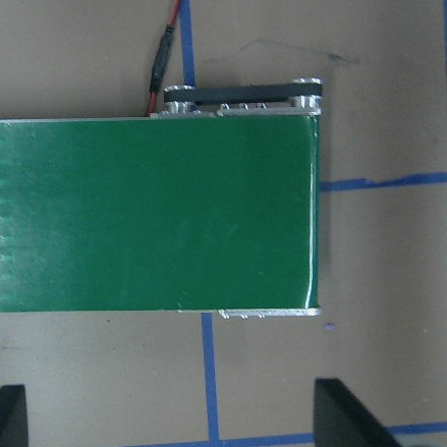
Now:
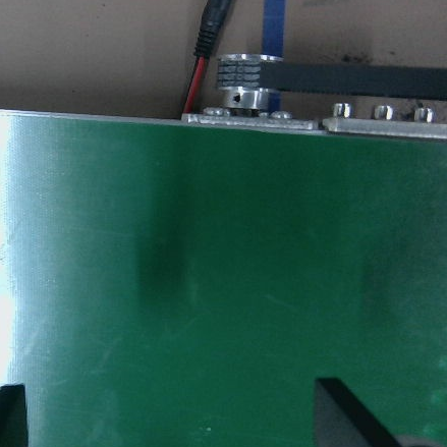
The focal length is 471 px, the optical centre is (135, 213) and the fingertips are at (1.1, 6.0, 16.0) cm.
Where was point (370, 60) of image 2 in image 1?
[239, 85]
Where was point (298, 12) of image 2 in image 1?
[201, 66]
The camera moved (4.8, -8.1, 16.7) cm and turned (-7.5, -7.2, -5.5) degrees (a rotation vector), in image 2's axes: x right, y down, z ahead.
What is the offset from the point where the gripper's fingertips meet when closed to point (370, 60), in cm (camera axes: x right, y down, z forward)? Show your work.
Same point in image 1: (239, 85)
Lens distortion: small
Corrected for the turn = (239, 85) rotated by (7.5, 7.2, 5.5) degrees = (326, 24)
Disparity in x = 326 - 370 = -44 px
Pixels from centre = 326 - 135 = 191 px
Depth = (focal length · move right - pixels from centre · move ahead) / disparity = (471 · 4.8 - 191 · 16.7) / (-44) = (2260.8 - 3189.7) / (-44) = -928.9 / (-44) = 21.1 cm
Right of the camera = (x - centre x) · depth / focal length = (370 - 135) · 21.1 / 471 = 10.5 cm
Down from the camera = (y - centre y) · depth / focal length = (60 - 213) · 21.1 / 471 = -6.9 cm
Offset = (right, down, depth) - fingertips = (10.5, -6.9, 21.1) - (1.1, 6.0, 16.0) = (9.4, -12.9, 5.1) cm
Between the fingers? no
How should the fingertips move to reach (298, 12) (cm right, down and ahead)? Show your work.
Same point in image 1: (201, 66)
Lens distortion: small
Corrected for the turn = (201, 66) rotated by (7.5, 7.2, 5.5) degrees = (286, 0)
Disparity in x = 286 - 298 = -12 px
Pixels from centre = 286 - 135 = 151 px
Depth = (focal length · move right - pixels from centre · move ahead) / disparity = (471 · 4.8 - 151 · 16.7) / (-12) = (2260.8 - 2521.7) / (-12) = -260.9 / (-12) = 21.7 cm
Right of the camera = (x - centre x) · depth / focal length = (298 - 135) · 21.7 / 471 = 7.5 cm
Down from the camera = (y - centre y) · depth / focal length = (12 - 213) · 21.7 / 471 = -9.3 cm
Offset = (right, down, depth) - fingertips = (7.5, -9.3, 21.7) - (1.1, 6.0, 16.0) = (6.4, -15.3, 5.7) cm
Between the fingers? no
